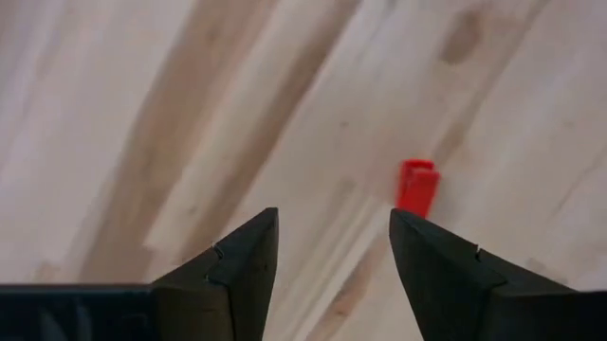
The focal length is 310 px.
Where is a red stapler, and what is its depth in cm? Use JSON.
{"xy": [416, 186], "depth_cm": 18.4}
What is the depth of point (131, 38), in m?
0.190
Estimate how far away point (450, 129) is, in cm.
19.6
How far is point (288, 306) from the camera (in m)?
0.214
